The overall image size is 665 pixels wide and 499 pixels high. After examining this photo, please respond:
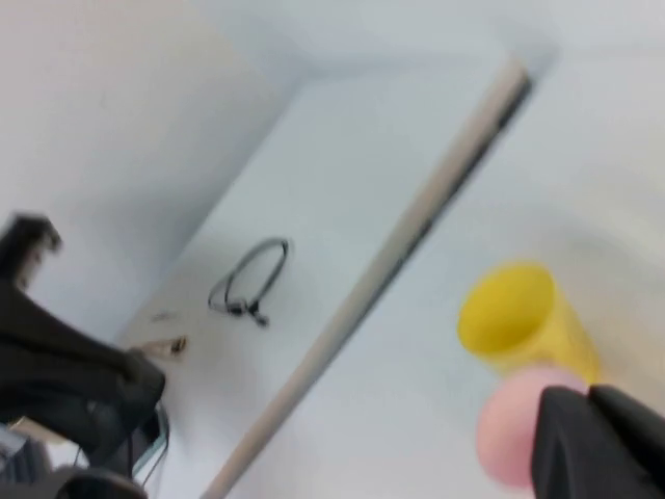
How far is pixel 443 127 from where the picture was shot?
80.5 cm

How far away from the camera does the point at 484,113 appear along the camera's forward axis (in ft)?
2.560

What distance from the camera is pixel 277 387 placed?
726 mm

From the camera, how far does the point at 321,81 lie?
1.205 m

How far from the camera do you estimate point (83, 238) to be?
134.7cm

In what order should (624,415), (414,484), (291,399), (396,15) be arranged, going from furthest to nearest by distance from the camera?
(396,15) > (291,399) > (414,484) > (624,415)

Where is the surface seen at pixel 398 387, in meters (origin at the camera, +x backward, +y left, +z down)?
(-0.595, -0.064, 0.117)

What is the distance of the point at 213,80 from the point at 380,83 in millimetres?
501

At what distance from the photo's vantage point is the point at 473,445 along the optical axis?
49.8 centimetres

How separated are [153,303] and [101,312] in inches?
12.70

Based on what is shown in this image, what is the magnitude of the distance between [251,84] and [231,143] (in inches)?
5.46

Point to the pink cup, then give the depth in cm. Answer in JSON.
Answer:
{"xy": [504, 437], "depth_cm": 38.8}

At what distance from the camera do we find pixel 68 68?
123.8 centimetres

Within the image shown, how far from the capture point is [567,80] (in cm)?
68.6

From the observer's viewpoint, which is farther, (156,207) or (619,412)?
(156,207)

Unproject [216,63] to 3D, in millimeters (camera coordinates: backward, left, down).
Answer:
(-1357, 244, -427)

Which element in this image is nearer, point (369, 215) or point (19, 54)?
point (369, 215)

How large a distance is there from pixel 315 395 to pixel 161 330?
1.521 feet
